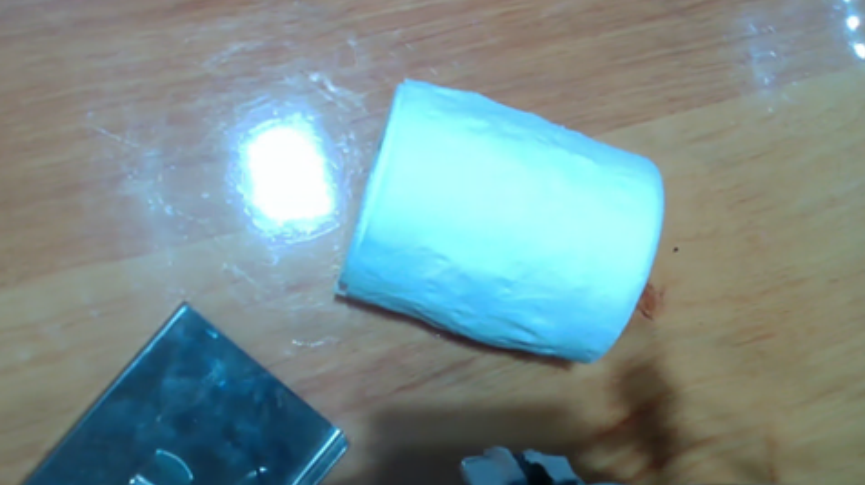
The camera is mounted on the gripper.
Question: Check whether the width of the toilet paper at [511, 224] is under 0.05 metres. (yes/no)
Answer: no

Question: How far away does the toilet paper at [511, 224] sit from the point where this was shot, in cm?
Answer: I'd estimate 30.4 centimetres.

